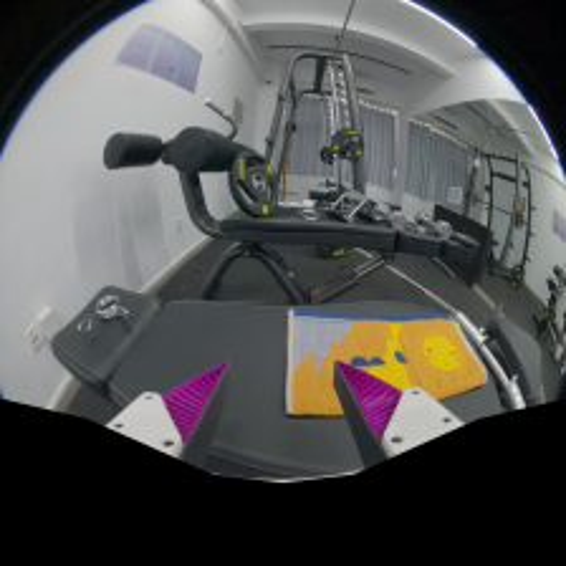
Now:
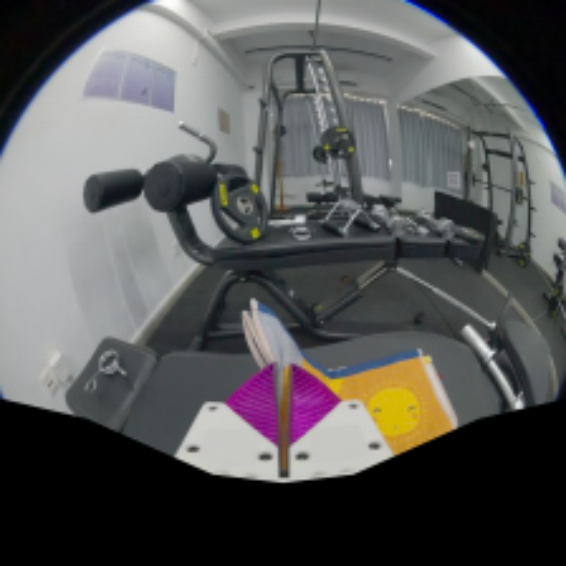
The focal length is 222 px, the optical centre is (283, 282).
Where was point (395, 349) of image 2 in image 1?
[396, 314]
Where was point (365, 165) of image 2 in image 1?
[369, 172]
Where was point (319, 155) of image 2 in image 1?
[326, 155]
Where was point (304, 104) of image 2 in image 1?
[318, 105]
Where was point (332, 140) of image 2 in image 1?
[341, 141]
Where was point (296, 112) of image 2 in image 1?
[309, 112]
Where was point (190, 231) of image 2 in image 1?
[200, 202]
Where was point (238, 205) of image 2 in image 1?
[253, 182]
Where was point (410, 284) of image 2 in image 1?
[402, 287]
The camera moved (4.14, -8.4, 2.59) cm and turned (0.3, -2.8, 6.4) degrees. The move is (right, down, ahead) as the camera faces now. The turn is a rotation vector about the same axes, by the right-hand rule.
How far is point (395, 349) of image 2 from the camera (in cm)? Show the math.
Match in image 1: (396, 314)
Lens distortion: too large to triangulate
Estimated depth ≈ 35.3 cm
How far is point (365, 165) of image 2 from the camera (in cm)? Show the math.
Match in image 1: (369, 172)
Lens distortion: too large to triangulate
Estimated depth ≈ 399.1 cm
